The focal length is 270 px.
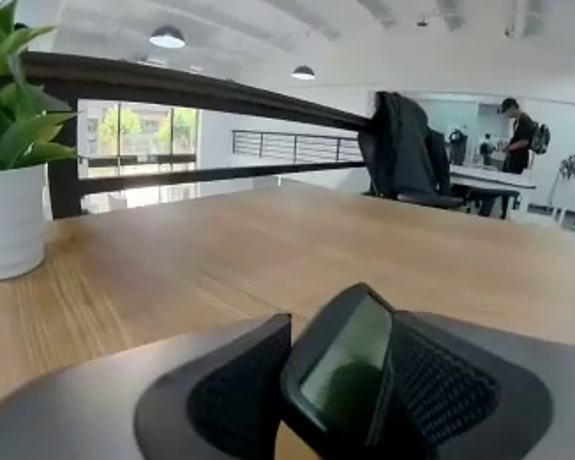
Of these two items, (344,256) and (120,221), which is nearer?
(344,256)

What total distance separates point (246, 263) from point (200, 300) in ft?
0.26

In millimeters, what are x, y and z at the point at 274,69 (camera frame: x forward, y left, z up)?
(7097, 546, 4677)

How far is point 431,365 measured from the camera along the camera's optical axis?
0.243 feet

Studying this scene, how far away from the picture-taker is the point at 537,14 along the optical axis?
96.40 inches

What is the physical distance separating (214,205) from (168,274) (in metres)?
0.27

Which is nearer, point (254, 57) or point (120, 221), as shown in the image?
point (120, 221)

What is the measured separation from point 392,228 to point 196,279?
0.31 meters

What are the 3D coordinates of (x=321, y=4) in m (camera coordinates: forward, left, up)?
(4.427, -0.520, 4.722)

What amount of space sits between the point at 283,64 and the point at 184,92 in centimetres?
769.6

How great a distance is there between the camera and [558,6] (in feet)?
6.44

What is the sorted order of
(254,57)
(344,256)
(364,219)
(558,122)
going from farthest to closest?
1. (254,57)
2. (558,122)
3. (364,219)
4. (344,256)

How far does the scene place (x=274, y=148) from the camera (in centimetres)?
788.6

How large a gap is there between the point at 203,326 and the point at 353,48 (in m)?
7.19

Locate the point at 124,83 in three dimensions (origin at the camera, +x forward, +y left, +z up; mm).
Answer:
(458, 334, 271)

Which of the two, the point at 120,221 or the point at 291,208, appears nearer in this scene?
the point at 120,221

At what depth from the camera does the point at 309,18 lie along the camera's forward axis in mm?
5012

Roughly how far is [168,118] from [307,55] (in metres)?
4.52

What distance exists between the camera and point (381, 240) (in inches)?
14.65

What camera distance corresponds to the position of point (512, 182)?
1292mm

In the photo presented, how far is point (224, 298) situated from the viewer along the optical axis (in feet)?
0.76

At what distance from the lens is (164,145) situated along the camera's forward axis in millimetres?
7802

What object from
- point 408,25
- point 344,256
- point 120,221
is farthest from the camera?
point 408,25
